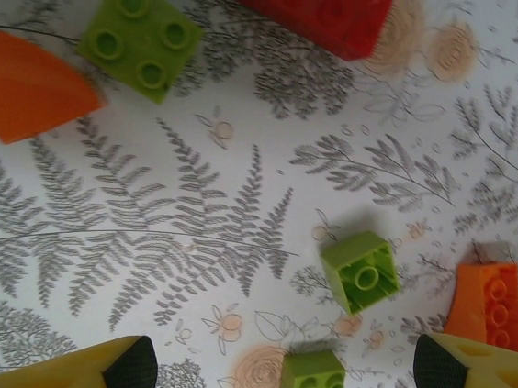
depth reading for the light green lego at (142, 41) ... 0.123 meters
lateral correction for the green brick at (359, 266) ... right
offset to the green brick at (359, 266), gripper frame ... right: 0.040 meters, then down: 0.029 meters, then forward: 0.086 meters
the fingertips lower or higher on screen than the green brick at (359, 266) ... lower
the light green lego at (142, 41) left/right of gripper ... left
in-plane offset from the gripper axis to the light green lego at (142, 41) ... left: 0.049 meters, then up: 0.074 meters
